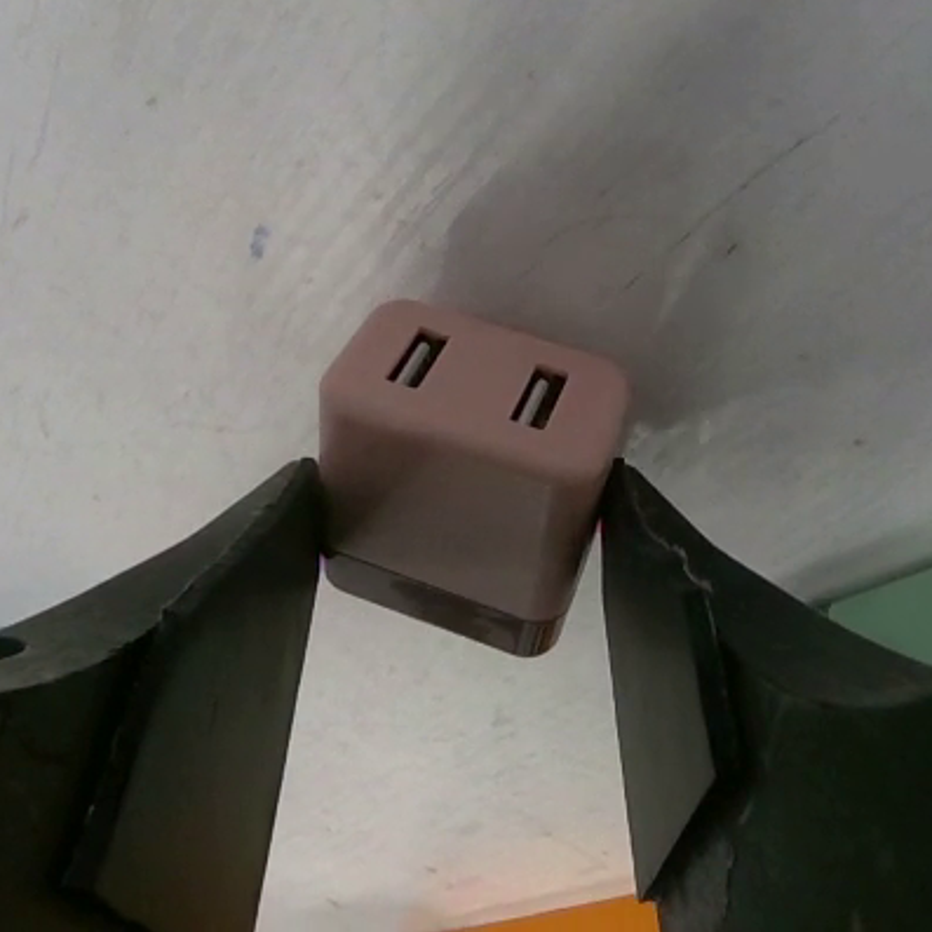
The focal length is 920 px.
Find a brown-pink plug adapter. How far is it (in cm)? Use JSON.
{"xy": [468, 430], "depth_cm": 11.8}
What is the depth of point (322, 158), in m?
0.14
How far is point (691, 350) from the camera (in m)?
0.14
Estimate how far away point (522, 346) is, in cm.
13.2
